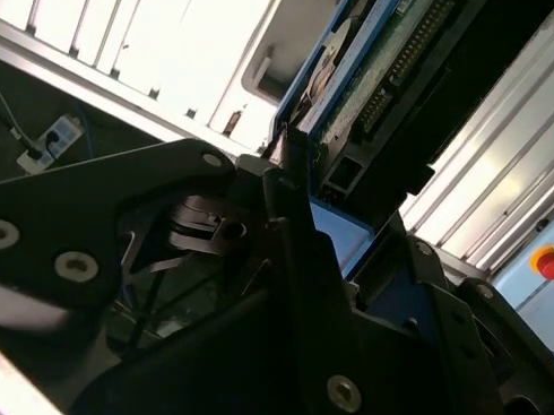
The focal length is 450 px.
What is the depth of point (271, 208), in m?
0.104
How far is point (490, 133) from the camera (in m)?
0.462
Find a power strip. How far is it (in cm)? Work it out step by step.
Location: (67, 127)
Endpoints: (41, 136), (60, 155)
Apparent size = √((60 − 41)² + (155 − 136)²) = 27 px
Actual size ≈ 7.4 cm
Depth = focal length × actual size ÷ apparent size = 450 × 7.4 ÷ 27 = 123.3 cm
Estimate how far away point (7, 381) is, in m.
0.064
